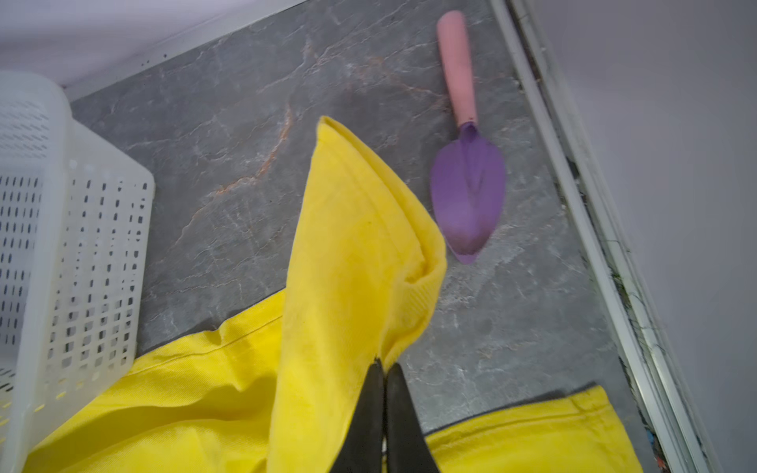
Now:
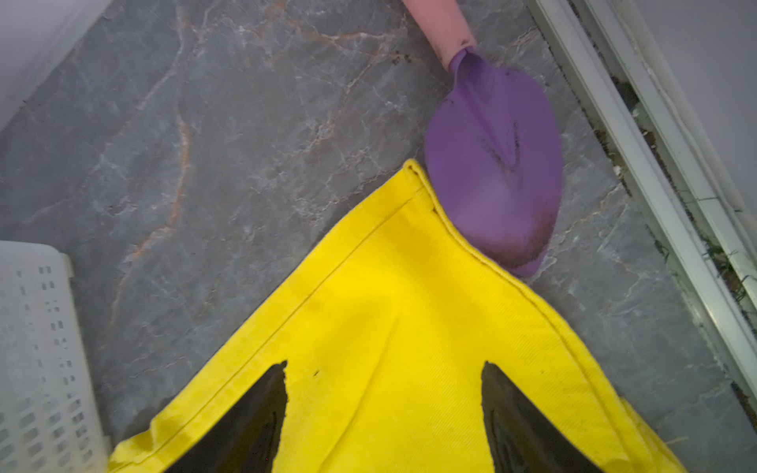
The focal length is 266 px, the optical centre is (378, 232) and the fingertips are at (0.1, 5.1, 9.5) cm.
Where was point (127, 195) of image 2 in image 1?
[226, 148]
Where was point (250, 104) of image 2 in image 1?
[343, 111]
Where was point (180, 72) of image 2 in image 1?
[297, 78]
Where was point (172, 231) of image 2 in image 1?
[257, 181]
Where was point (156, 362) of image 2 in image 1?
[208, 281]
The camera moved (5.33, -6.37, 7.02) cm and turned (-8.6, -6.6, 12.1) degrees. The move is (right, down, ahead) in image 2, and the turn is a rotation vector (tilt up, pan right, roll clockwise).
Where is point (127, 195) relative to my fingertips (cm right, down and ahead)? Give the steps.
Same point in image 1: (226, 148)
Lens distortion: small
Without the rotation = (226, 148) rotated by (8.6, 6.6, -12.1) degrees = (240, 140)
Shift in x = 240 - 127 = 113 px
Pixels from centre = 240 - 378 = -138 px
Depth = (focal length × move right - pixels from centre × move ahead) / shift = (266 × 5.33 - (-138) × 7.02) / 113 = (1417.78 - (-968.76)) / 113 = 2386.54 / 113 = 21.1 cm
Right of the camera ≈ -20.0 cm
Down from the camera ≈ -2.7 cm
Offset = (right, down, depth) - fingertips = (-20.0, -2.7, 21.1) - (0.1, 5.1, 9.5) = (-20.1, -7.8, 11.6) cm
Between the fingers? no
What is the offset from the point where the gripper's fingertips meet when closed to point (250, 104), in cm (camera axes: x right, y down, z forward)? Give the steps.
Same point in image 1: (343, 111)
Lens distortion: small
Without the rotation = (343, 111) rotated by (8.6, 6.6, -12.1) degrees = (342, 69)
Shift in x = 342 - 250 = 92 px
Pixels from centre = 342 - 378 = -36 px
Depth = (focal length × move right - pixels from centre × move ahead) / shift = (266 × 5.33 - (-36) × 7.02) / 92 = (1417.78 - (-252.72)) / 92 = 1670.5 / 92 = 18.2 cm
Right of the camera ≈ -8.8 cm
Down from the camera ≈ -8.2 cm
Offset = (right, down, depth) - fingertips = (-8.8, -8.2, 18.2) - (0.1, 5.1, 9.5) = (-8.9, -13.3, 8.7) cm
Between the fingers? no
